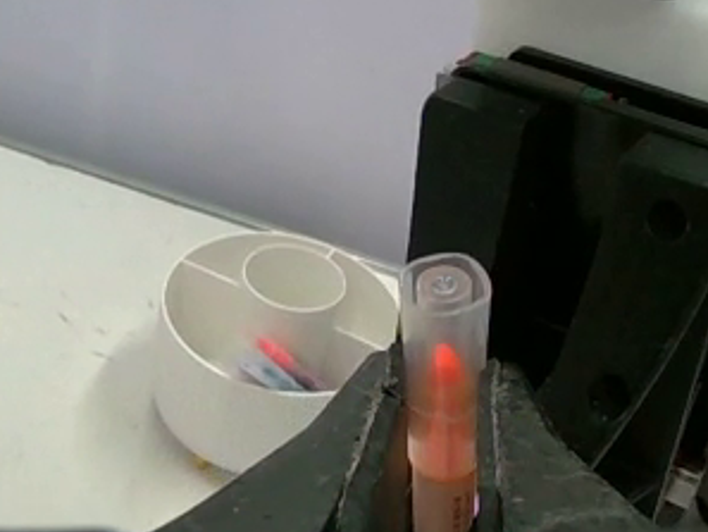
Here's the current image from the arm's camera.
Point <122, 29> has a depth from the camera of 31 inches.
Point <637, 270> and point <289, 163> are 27 inches apart.
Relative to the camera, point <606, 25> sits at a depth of 6 inches.
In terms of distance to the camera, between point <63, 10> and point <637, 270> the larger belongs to point <63, 10>.
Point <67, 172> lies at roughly 32 inches from the camera.
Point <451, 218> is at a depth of 7 inches.
